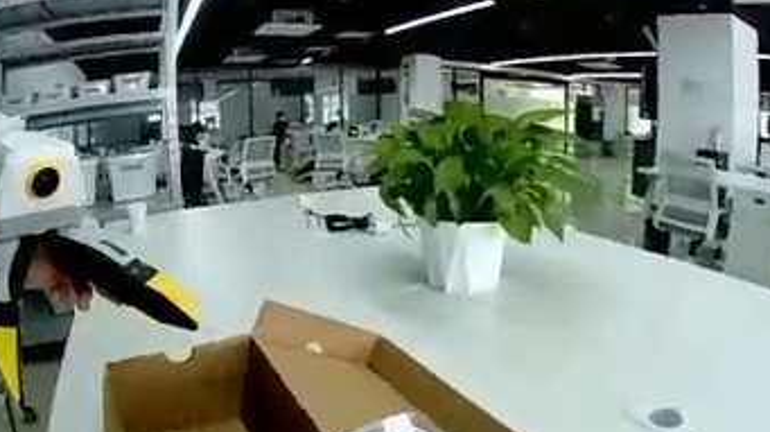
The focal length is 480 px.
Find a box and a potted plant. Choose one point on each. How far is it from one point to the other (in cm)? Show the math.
Box: at (256, 405), depth ≈ 45.4 cm
Potted plant: at (482, 175), depth ≈ 73.6 cm
Offset in the image plane ≈ 39.2 cm
Depth offset = 73.6 − 45.4 = 28.2 cm
Distance = √(offset in the image plane² + depth offset²) = √(39.2² + 28.2²) = 48.3 cm
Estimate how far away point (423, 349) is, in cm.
62.5
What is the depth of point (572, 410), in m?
0.47
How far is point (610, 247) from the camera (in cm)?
108.6
